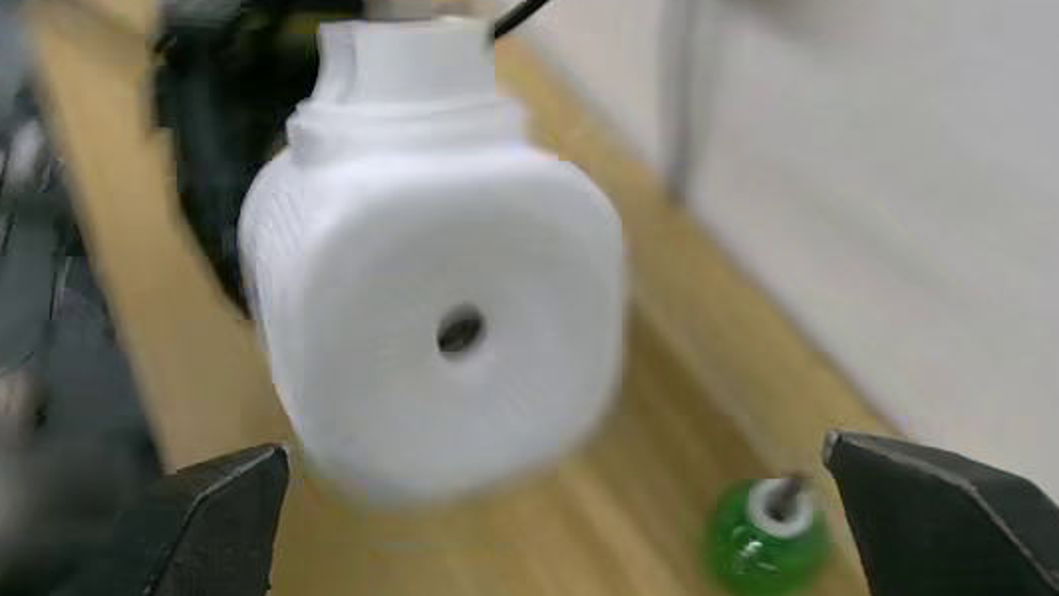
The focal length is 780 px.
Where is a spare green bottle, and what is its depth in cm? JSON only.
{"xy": [767, 539], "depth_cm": 28.5}
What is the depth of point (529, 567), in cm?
32.5
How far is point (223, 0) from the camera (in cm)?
16.6
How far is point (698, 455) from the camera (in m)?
0.34
